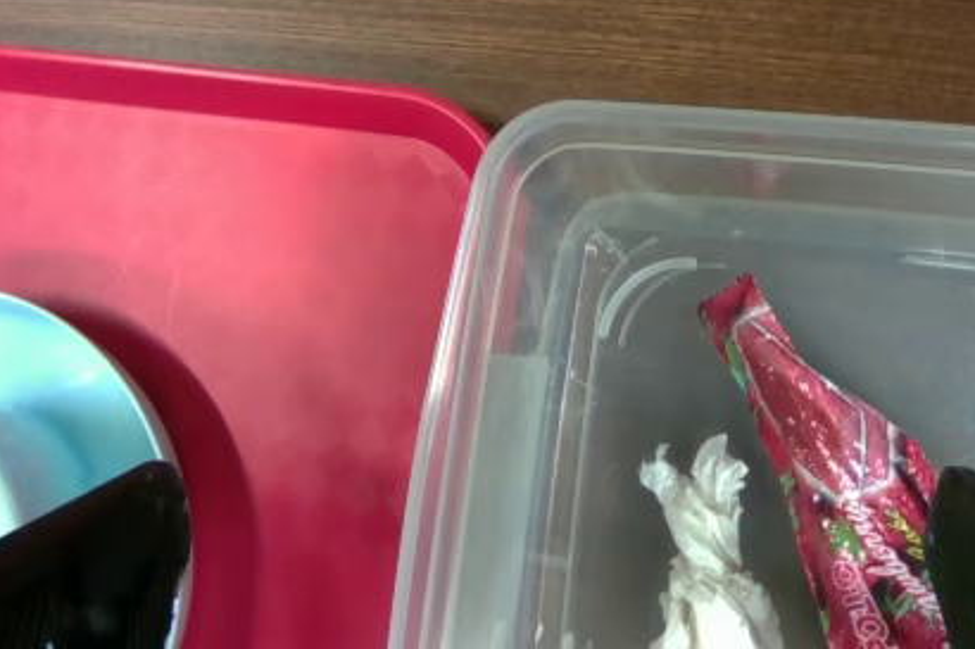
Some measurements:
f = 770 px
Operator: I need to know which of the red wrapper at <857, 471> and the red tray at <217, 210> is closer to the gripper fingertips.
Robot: the red wrapper
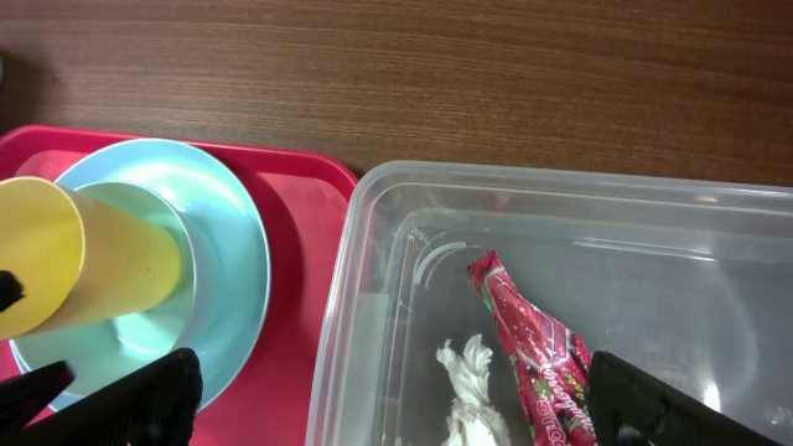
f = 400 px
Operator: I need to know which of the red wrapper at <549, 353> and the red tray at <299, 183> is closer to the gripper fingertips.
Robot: the red wrapper
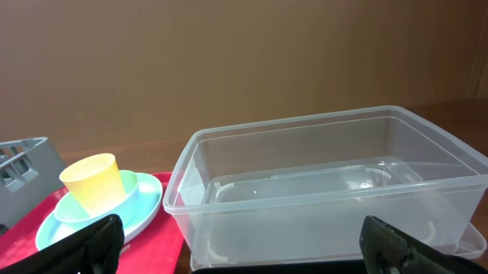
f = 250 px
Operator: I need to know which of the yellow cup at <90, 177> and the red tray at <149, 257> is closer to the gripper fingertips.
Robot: the red tray
